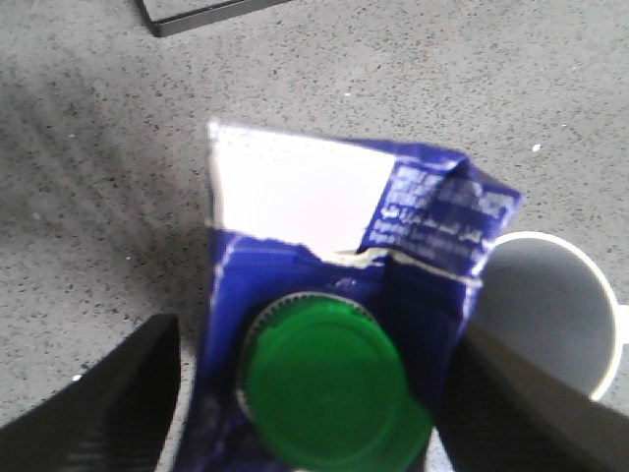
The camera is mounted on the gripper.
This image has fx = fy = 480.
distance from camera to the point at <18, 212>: 28.1 centimeters
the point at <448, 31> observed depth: 37.1 centimeters
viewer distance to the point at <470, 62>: 37.0 centimeters
